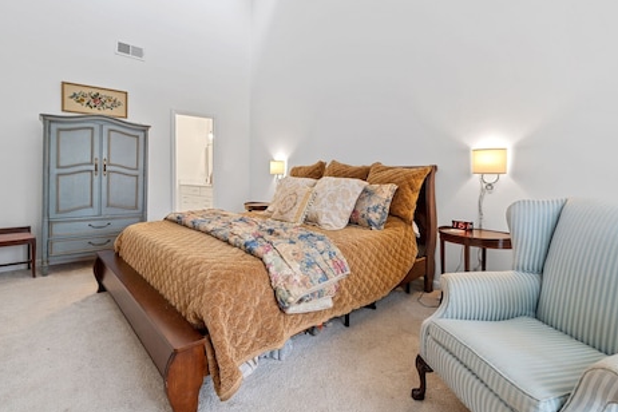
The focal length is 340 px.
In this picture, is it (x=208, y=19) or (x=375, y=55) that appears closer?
(x=375, y=55)

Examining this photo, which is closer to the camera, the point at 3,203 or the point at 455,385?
the point at 455,385

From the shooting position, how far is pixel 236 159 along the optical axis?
214 inches

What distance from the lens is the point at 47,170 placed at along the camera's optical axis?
342 centimetres

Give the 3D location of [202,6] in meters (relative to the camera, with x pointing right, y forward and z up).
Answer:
(-1.52, 4.86, 2.91)

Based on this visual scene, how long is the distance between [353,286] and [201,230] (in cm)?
115

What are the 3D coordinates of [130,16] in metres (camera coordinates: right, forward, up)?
(-2.22, 4.27, 2.39)

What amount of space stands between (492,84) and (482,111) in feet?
0.76

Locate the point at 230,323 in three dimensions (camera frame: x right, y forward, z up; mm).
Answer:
(-346, 1571, -527)

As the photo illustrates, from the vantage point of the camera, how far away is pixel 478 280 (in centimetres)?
153

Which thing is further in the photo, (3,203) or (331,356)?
(3,203)

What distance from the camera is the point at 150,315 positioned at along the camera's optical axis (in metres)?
1.78

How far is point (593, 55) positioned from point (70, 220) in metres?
4.79

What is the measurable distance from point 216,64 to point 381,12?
2.72m

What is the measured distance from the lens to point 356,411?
1.55m

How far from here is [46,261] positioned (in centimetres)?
347

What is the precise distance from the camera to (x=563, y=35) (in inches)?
92.8

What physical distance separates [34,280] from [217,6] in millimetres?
4221

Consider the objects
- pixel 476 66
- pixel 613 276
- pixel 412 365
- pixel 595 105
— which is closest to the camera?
pixel 613 276

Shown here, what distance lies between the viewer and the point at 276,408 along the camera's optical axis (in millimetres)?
1591

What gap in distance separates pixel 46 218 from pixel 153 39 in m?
2.58

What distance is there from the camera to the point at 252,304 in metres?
1.65

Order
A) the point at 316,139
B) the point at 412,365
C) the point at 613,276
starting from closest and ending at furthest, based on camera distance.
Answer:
the point at 613,276 → the point at 412,365 → the point at 316,139
